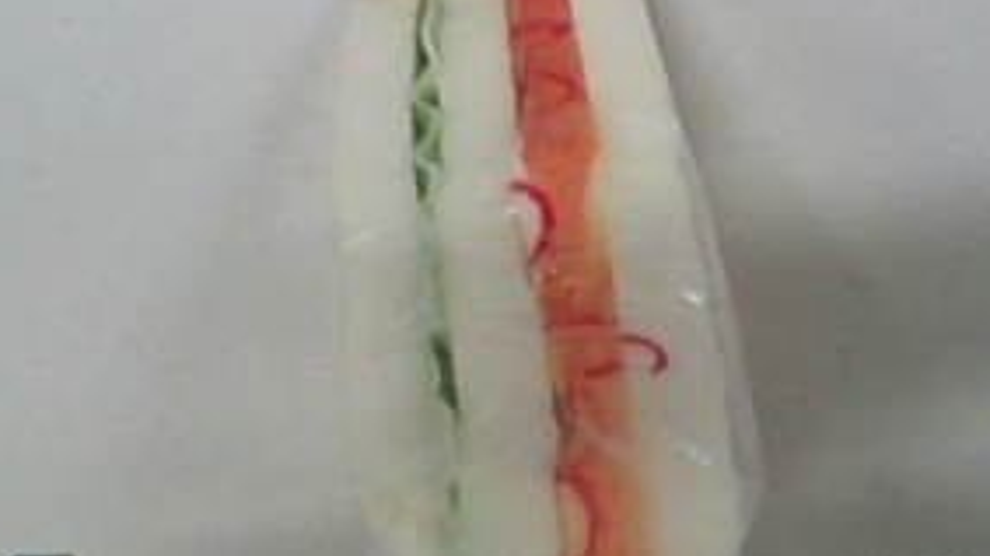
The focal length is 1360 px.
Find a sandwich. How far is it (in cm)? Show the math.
Pixel: (533, 410)
Edge pixels: (359, 446), (754, 428)
Apparent size = sqrt((754 - 359)^2 + (446 - 428)^2) = 395 px
Real size ≈ 5.0 cm
Distance = focal length * real size / apparent size = 1360 * 5.0 / 395 = 17.2 cm
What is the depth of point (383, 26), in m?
0.215
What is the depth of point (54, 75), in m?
0.237
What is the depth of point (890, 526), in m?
0.240
